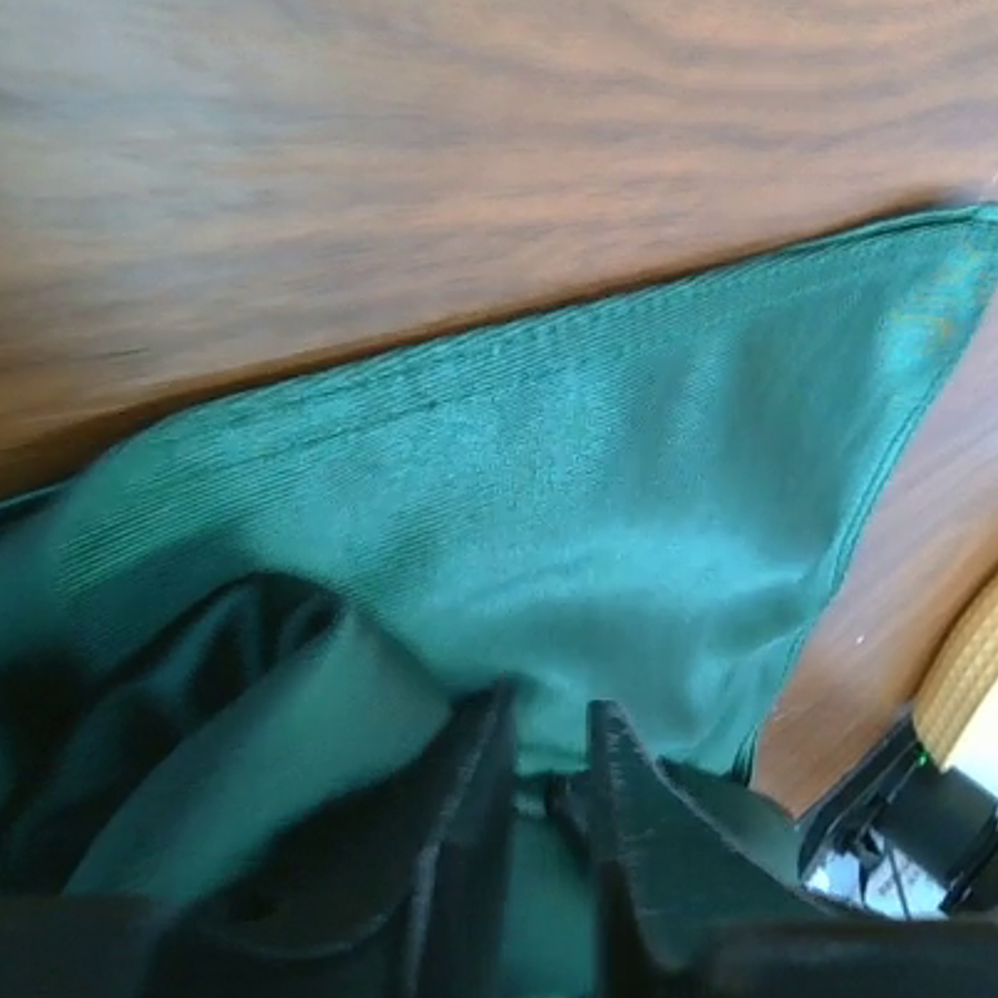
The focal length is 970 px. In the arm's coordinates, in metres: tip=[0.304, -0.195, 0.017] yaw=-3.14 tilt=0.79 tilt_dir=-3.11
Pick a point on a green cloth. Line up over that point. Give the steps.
Green cloth: pixel (85, 686)
Going straight down, the gripper lands at: (509, 676)
Offset right in the picture ~ -0.051 m
Offset up in the picture ~ 0.051 m
Picture right, in the arm's axes = (cos(yaw), sin(yaw)) = (cos(-3.14), sin(-3.14)) = (-1.000, -0.002)
Picture up, in the arm's axes = (-sin(yaw), cos(yaw)) = (0.002, -1.000)
Move = offset right * picture right + offset up * picture up = -0.051 * (-1.000, -0.002) + 0.051 * (0.002, -1.000) = (0.051, -0.051) m
Target = tip + move = (0.304, -0.195) + (0.051, -0.051) = (0.355, -0.246) m
Length of the move = sqrt(0.051**2 + (-0.051)**2) = 0.072 m
Lined up to begin with (within 0.02 m)? 0.072 >= 0.02, so no
